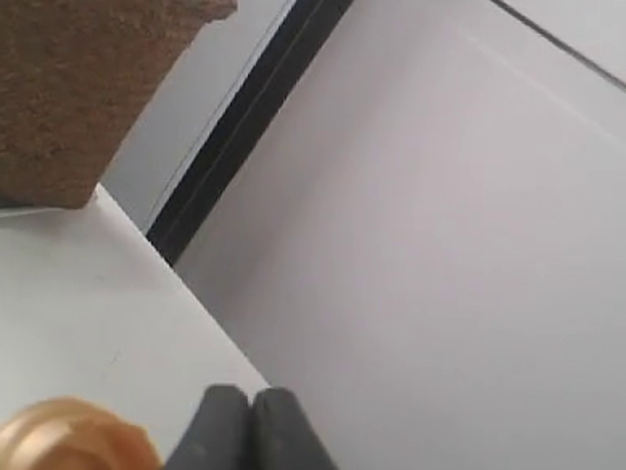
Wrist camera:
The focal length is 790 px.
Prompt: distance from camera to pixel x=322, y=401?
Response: about 1130 mm

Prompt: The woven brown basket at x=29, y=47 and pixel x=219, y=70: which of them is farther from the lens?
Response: pixel x=219, y=70

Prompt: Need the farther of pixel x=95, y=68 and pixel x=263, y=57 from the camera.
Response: pixel x=263, y=57

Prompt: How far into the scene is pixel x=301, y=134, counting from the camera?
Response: about 1137 mm

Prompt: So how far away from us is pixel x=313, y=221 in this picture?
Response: about 1138 mm

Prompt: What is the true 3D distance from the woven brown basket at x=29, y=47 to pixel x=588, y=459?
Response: about 755 mm

